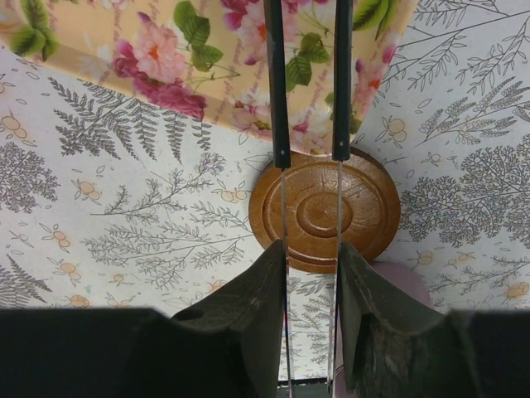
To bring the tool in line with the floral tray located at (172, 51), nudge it left.
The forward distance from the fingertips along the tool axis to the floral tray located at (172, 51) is 11.7 cm.
